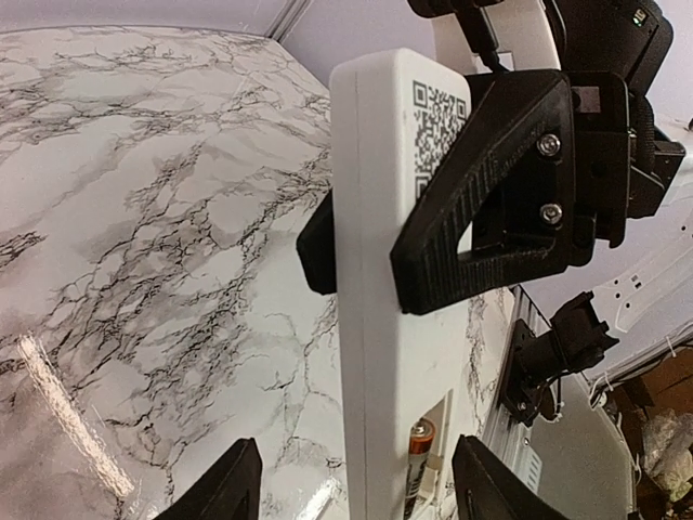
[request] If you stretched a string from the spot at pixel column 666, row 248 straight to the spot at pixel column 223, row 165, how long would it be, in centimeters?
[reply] 50.2 cm
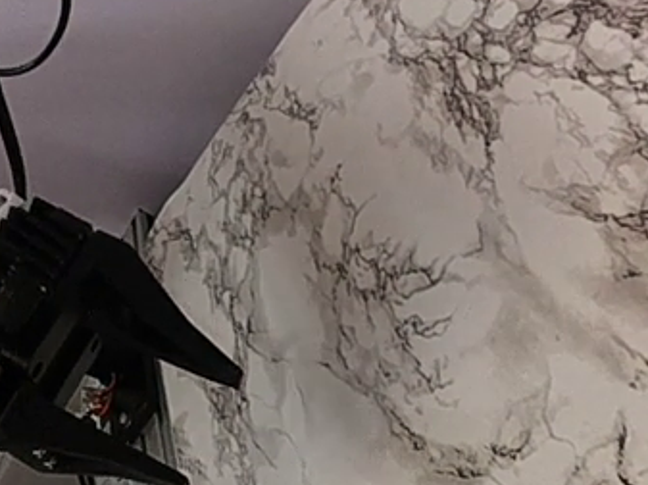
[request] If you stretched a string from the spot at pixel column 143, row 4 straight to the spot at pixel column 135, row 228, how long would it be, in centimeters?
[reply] 25.6 cm
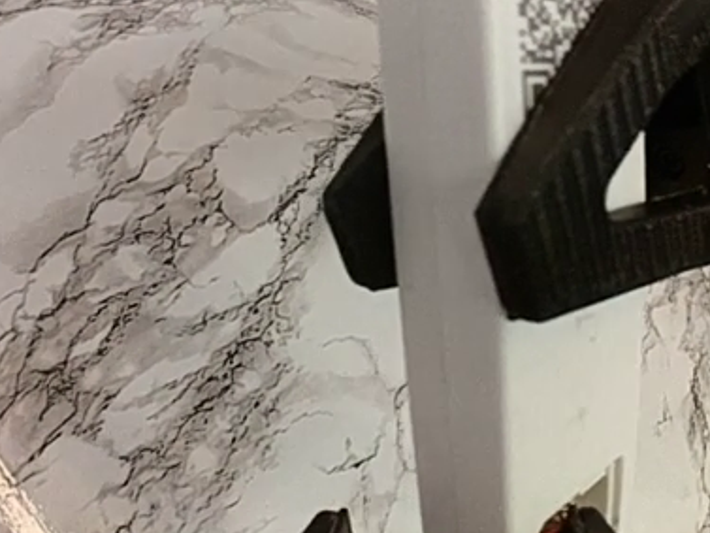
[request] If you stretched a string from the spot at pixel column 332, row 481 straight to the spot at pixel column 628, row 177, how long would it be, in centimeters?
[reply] 21.3 cm
